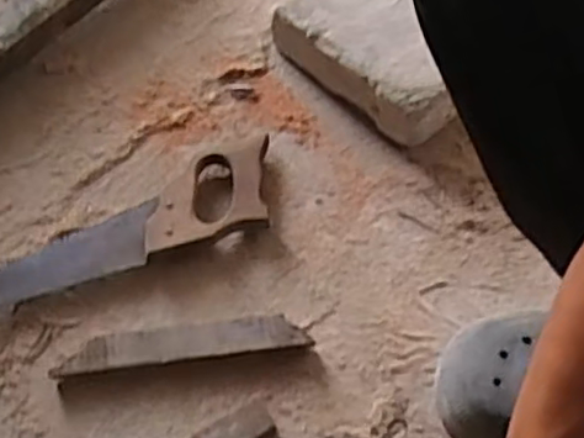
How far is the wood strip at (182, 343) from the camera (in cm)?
65.0
